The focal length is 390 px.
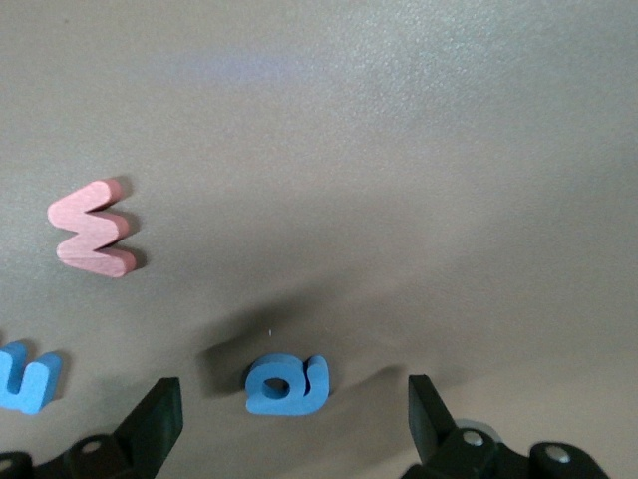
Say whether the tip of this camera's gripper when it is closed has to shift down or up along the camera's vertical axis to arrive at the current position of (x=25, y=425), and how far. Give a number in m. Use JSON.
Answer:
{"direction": "down", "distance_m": 0.018}

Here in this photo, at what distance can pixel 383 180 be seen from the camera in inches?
5.57

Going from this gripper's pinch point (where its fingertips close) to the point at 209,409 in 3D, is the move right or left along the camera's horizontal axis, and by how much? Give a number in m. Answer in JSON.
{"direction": "left", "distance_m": 0.036}

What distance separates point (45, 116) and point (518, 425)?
222 millimetres

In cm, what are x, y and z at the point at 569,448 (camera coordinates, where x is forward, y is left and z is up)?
(9.6, -6.2, -5.2)

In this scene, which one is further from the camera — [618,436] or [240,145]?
[618,436]

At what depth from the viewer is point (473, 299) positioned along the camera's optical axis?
0.152 m

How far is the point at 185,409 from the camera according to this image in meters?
0.161

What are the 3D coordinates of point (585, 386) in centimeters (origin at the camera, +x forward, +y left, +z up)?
(16.0, -11.1, -6.1)

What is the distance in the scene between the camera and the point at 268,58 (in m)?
0.132

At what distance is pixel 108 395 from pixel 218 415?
47 mm

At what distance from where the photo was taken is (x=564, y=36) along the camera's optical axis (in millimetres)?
131

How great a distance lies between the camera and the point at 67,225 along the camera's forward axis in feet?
0.450

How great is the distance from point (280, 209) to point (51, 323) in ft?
0.340

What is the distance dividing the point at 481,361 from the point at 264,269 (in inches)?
3.78

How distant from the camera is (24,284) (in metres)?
0.149

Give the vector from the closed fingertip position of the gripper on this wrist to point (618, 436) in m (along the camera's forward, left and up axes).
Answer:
(0.001, -0.139, -0.024)

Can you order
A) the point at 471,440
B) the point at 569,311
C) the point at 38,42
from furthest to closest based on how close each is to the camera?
the point at 569,311 > the point at 38,42 > the point at 471,440

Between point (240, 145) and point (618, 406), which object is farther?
point (618, 406)

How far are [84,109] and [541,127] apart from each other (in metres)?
0.164

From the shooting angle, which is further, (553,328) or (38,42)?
(553,328)

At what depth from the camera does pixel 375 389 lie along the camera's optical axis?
16.0 centimetres

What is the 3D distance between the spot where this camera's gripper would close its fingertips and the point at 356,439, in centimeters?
3.6

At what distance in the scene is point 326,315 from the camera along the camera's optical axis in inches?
6.01

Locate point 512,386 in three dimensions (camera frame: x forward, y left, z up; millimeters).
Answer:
(160, -80, -61)

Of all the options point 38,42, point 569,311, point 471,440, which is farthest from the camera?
point 569,311

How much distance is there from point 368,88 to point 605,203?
0.325 feet
